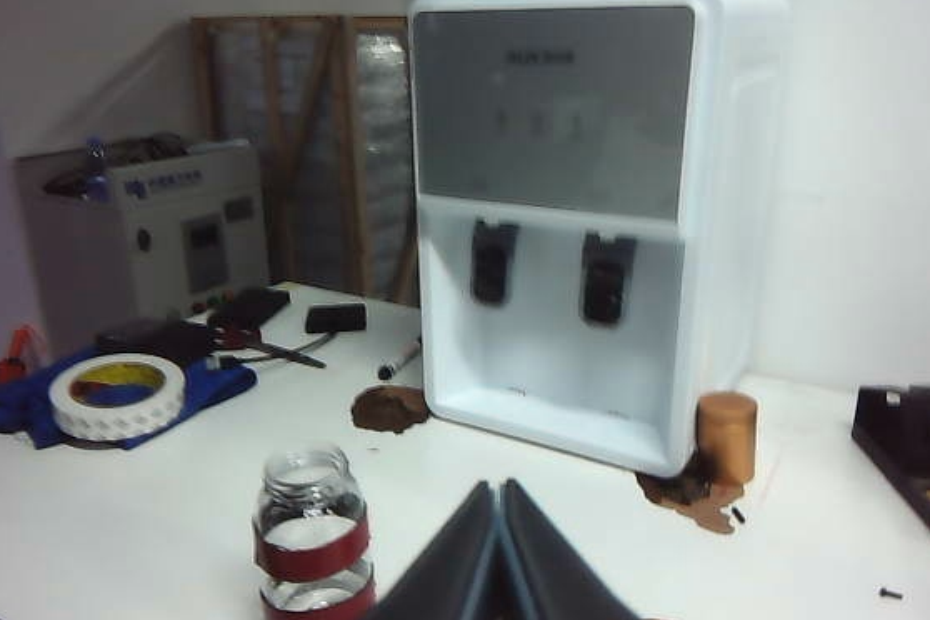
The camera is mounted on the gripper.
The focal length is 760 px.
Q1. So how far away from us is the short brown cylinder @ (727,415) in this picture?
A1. 23.8 in or so.

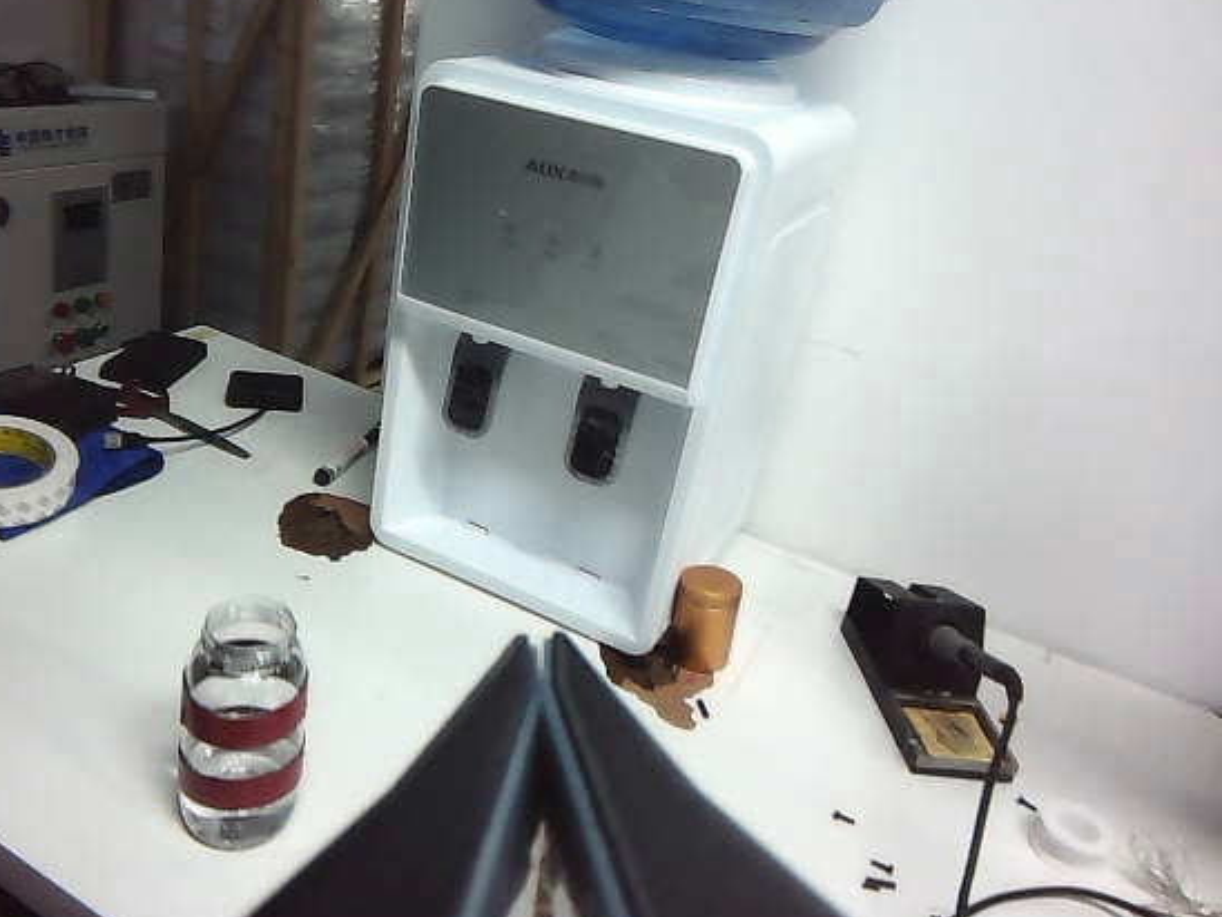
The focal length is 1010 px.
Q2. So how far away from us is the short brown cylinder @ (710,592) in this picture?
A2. 28.6 in or so.

